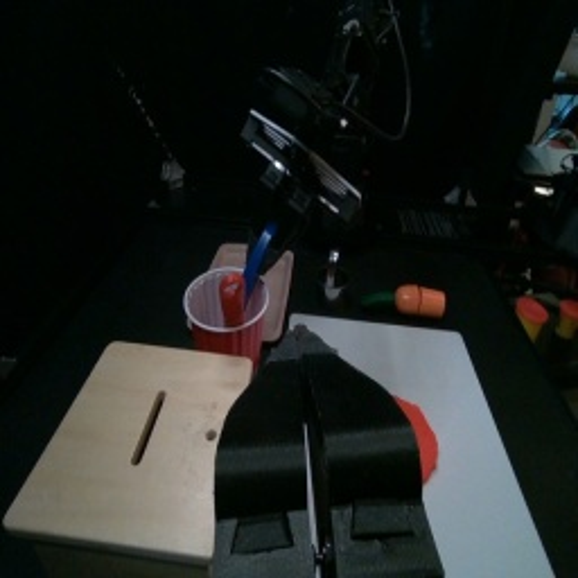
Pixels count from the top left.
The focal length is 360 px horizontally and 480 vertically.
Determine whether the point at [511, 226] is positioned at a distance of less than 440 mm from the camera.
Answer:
No
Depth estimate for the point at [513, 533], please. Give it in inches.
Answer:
12.6
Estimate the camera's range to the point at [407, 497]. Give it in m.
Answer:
0.071
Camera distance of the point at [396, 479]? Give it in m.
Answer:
0.071
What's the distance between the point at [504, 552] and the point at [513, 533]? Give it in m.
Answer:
0.021
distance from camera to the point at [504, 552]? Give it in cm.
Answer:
30.9
